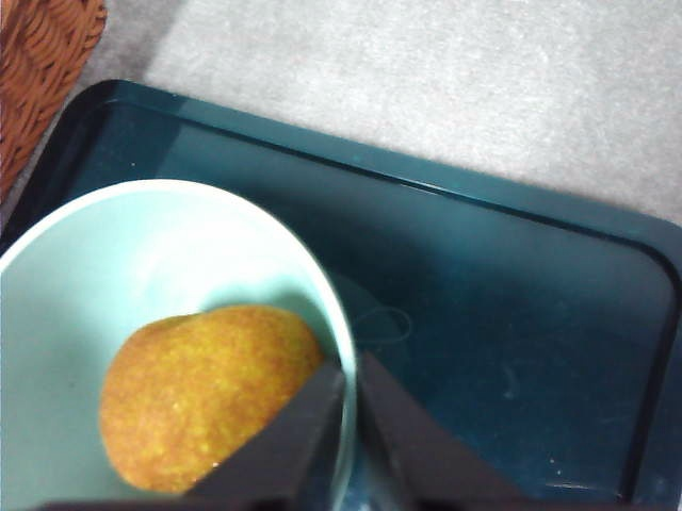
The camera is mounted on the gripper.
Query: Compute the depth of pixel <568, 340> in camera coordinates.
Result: About 15.7 cm.
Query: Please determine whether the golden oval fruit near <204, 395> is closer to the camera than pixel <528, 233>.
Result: Yes
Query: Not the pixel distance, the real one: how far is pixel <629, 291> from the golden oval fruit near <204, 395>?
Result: I'd say 13.4 cm.
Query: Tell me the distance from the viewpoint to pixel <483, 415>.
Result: About 15.7 cm from the camera.
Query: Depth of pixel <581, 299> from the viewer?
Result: Estimated at 15.9 cm.
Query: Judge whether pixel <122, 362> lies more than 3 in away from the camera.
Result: Yes
